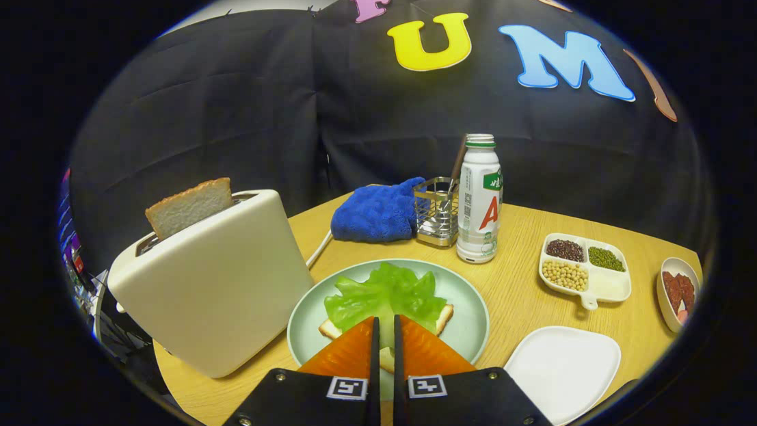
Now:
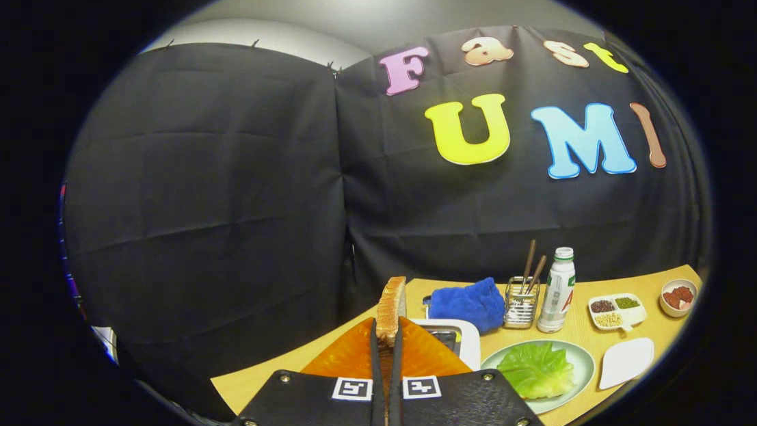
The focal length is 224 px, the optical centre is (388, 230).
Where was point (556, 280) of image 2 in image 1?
[465, 176]
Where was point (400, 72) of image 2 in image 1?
[368, 4]
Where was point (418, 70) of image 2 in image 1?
[385, 0]
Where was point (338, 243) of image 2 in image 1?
[310, 153]
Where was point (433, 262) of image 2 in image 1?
[392, 167]
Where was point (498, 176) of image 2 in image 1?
[461, 82]
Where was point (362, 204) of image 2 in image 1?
[332, 116]
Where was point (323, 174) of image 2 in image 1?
[296, 93]
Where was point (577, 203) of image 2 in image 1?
[555, 116]
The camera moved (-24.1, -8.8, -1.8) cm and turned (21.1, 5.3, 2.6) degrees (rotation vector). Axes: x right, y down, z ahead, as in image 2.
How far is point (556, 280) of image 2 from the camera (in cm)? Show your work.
In image 1: (465, 176)
Lens distortion: too large to triangulate
Depth ≈ 32.6 cm
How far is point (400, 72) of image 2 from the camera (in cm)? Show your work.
In image 1: (368, 4)
Lens distortion: too large to triangulate
Depth ≈ 80.8 cm
